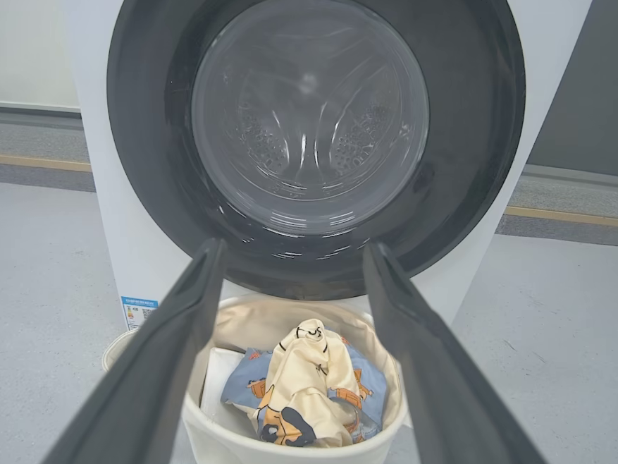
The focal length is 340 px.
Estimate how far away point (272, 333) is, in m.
0.586
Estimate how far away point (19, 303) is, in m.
0.761
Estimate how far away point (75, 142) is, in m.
1.225
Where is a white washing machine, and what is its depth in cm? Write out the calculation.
Pixel: (315, 99)
Edge pixels: (88, 147), (531, 147)
Size in the image = 531 - 88 = 443 px
Real size ~ 61.6 cm
Depth = focal length * real size / size in the image = 340 * 61.6 / 443 = 47.3 cm
